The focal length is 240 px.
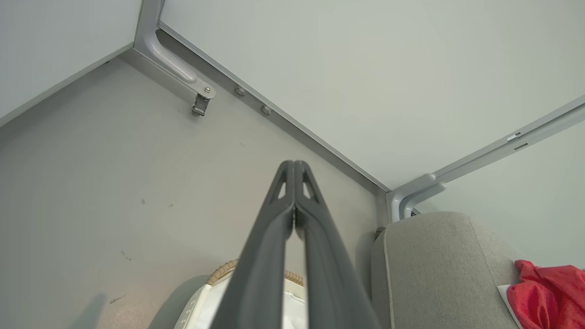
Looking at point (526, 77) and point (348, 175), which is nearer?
point (526, 77)

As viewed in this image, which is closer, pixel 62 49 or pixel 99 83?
pixel 62 49

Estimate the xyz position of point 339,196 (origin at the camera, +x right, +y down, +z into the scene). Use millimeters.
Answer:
(178, 122, 892)

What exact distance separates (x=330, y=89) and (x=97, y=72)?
0.617 metres

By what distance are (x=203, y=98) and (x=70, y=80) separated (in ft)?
0.928

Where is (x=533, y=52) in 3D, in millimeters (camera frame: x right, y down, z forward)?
(585, -274, 562)

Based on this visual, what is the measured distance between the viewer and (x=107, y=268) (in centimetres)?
38.8

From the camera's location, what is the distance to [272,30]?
64.2 cm

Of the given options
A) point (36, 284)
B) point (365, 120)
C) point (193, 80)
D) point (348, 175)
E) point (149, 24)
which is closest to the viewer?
point (36, 284)

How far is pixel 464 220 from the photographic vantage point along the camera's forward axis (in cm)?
59.4

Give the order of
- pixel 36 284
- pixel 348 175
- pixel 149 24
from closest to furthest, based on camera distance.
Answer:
1. pixel 36 284
2. pixel 149 24
3. pixel 348 175

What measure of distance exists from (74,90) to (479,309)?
38.21 inches

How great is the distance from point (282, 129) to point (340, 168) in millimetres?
297

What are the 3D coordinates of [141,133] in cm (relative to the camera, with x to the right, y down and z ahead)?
(-35.9, -7.3, 55.6)

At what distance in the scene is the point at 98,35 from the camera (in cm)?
44.3

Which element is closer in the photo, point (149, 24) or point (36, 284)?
point (36, 284)

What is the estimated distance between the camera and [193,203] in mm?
544

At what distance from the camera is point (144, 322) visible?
0.379 m

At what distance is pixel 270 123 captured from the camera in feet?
2.867

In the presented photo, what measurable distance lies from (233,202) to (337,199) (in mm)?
416

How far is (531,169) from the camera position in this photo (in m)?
0.785

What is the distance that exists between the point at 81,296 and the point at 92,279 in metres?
0.027

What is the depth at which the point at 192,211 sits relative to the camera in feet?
1.742
